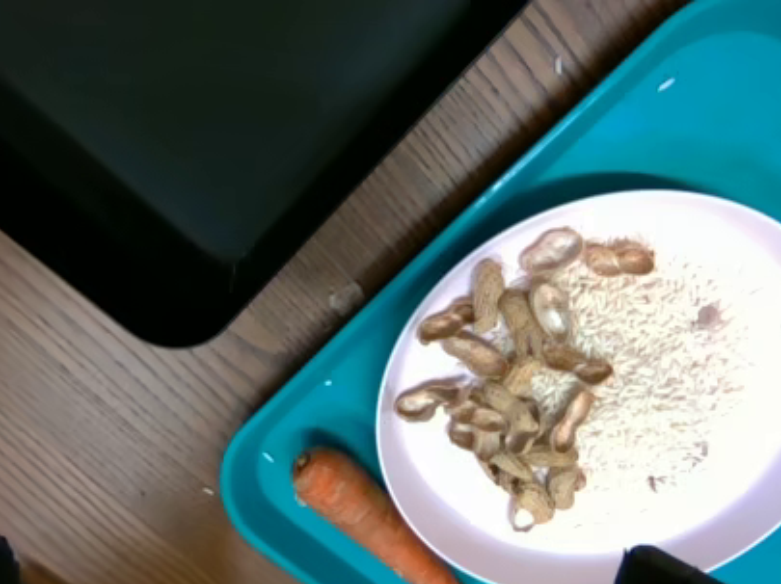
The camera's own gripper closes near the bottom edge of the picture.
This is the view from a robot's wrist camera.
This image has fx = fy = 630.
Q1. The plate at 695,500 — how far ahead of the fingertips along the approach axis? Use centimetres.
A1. 14.9 cm

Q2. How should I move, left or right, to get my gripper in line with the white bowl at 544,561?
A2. Right

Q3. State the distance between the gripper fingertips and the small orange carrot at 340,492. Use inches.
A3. 6.7 in

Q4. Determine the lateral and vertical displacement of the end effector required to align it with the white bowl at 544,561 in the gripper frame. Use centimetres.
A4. 10.7 cm right, then 14.7 cm down

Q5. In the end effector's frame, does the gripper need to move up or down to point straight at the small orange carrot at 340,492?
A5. Down

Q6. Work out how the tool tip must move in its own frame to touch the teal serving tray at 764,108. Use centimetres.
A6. 15.9 cm right, then 5.2 cm up, then 16.6 cm forward

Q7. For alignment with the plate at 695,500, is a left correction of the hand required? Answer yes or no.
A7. No

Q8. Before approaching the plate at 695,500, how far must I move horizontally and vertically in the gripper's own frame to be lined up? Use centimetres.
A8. 16.9 cm right, then 11.1 cm down

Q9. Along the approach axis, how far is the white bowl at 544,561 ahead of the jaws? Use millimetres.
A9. 149 mm

